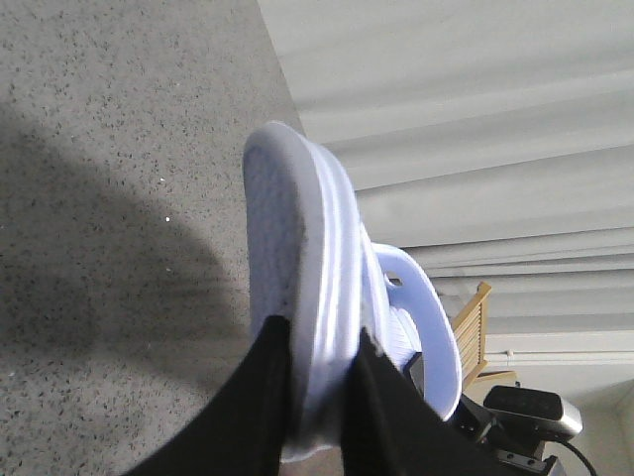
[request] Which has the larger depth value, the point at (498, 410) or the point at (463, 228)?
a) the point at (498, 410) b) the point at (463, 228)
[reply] b
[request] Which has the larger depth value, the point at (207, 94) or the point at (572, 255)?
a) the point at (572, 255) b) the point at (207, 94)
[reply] a
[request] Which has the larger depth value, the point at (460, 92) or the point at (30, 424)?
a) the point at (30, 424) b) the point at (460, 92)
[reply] b
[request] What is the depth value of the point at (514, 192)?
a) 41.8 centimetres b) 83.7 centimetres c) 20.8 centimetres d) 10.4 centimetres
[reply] b
